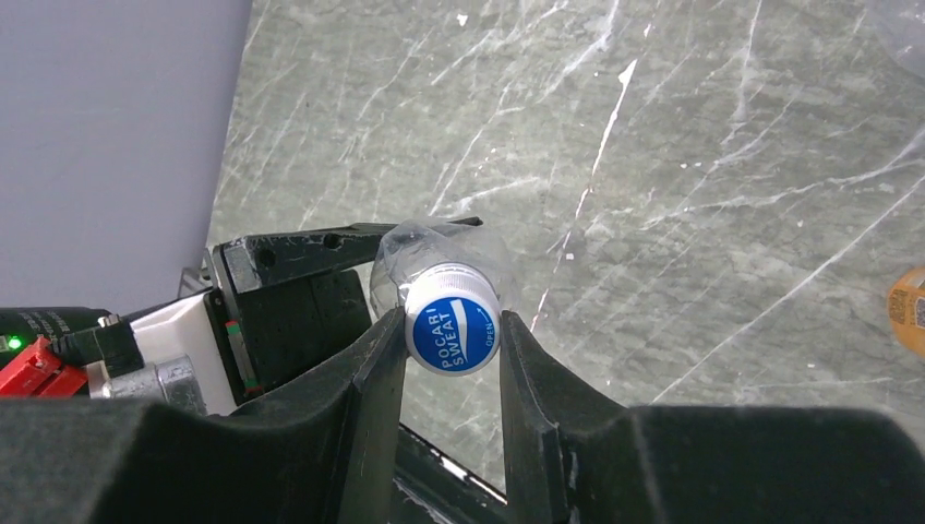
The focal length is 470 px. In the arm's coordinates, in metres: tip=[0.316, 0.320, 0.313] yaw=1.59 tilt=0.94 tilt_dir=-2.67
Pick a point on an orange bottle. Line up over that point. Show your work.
Orange bottle: at (903, 311)
Spot straight below the gripper: (452, 319)
Offset right in the image ≈ 0.164 m
Offset up in the image ≈ -0.022 m
Image right, in the arm's axes = (cos(yaw), sin(yaw)) = (cos(1.59), sin(1.59)) = (-0.019, 1.000)
Image up, in the arm's axes = (-sin(yaw), cos(yaw)) = (-1.000, -0.019)
Move = offset right × image right + offset up × image up = 0.164 × (-0.019, 1.000) + (-0.022) × (-1.000, -0.019) = (0.019, 0.164) m
New position = tip + move = (0.316, 0.320) + (0.019, 0.164) = (0.335, 0.484) m
Length of the move = √(0.019² + 0.164²) = 0.165 m
Lined up to begin with (within 0.02 m)? 0.165 ≥ 0.02, so no
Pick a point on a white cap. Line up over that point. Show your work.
White cap: at (451, 305)
Spot straight below the gripper: (452, 319)
Offset right in the image ≈ 0.007 m
Offset up in the image ≈ 0.007 m
Image right, in the arm's axes = (cos(yaw), sin(yaw)) = (cos(1.59), sin(1.59)) = (-0.019, 1.000)
Image up, in the arm's axes = (-sin(yaw), cos(yaw)) = (-1.000, -0.019)
Move = offset right × image right + offset up × image up = 0.007 × (-0.019, 1.000) + 0.007 × (-1.000, -0.019) = (-0.007, 0.007) m
New position = tip + move = (0.316, 0.320) + (-0.007, 0.007) = (0.309, 0.327) m
Length of the move = √((-0.007)² + 0.007²) = 0.010 m
Lined up to begin with (within 0.02 m)? 0.010 < 0.02, so yes
